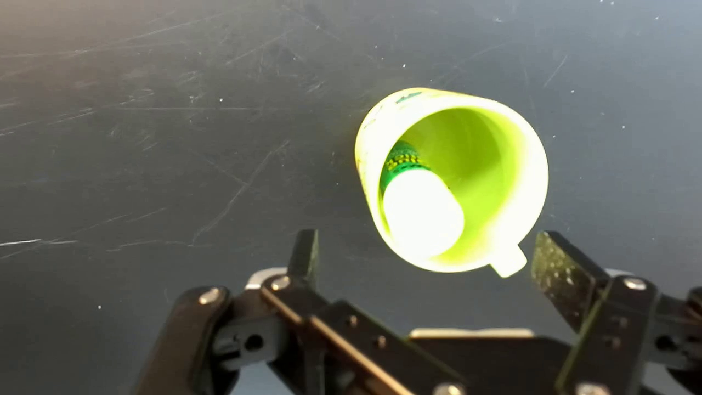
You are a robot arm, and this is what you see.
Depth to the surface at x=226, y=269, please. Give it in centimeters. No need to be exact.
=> Roughly 30 centimeters.
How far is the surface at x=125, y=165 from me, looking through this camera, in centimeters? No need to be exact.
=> Roughly 27 centimeters.
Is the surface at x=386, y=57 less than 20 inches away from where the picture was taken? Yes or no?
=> Yes.
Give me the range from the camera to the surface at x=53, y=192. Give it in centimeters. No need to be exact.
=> Roughly 27 centimeters.
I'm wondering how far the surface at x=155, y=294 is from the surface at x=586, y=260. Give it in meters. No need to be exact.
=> Roughly 0.29 meters.
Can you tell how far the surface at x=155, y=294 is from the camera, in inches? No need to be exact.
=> Roughly 12 inches.
